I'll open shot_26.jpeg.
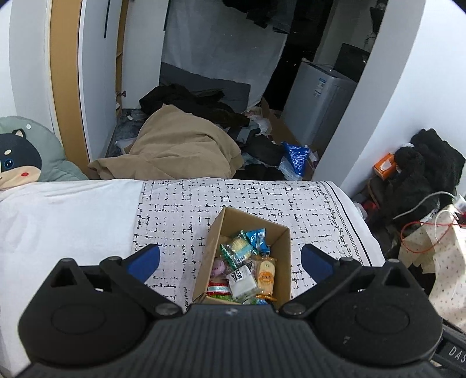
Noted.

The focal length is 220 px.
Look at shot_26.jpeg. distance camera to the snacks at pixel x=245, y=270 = 38.9 centimeters
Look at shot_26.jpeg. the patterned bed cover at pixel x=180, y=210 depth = 53.1 centimeters
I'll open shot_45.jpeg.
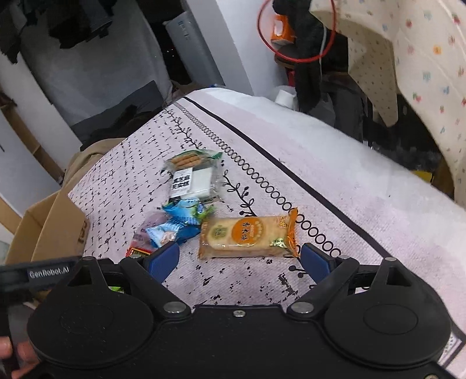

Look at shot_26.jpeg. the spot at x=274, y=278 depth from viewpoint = 40.8 centimeters
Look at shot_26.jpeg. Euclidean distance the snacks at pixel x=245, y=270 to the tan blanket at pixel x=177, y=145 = 57.1 centimeters
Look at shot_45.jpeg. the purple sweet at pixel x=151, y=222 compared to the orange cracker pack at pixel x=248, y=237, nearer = the orange cracker pack
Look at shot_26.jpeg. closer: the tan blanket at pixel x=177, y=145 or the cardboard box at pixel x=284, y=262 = the cardboard box
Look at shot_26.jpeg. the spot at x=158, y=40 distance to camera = 125.7 centimeters
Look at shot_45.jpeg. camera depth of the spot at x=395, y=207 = 16.9 centimeters
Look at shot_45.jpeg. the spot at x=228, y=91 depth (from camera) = 45.4 centimeters
